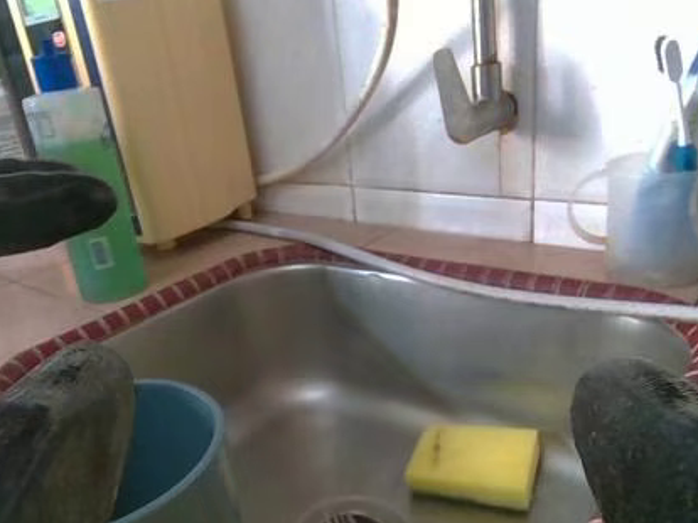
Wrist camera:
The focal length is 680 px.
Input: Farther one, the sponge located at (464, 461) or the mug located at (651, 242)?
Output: the sponge
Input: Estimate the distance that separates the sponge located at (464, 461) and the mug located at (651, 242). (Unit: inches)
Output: 8.3 in
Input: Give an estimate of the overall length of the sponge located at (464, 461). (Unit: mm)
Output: 95 mm
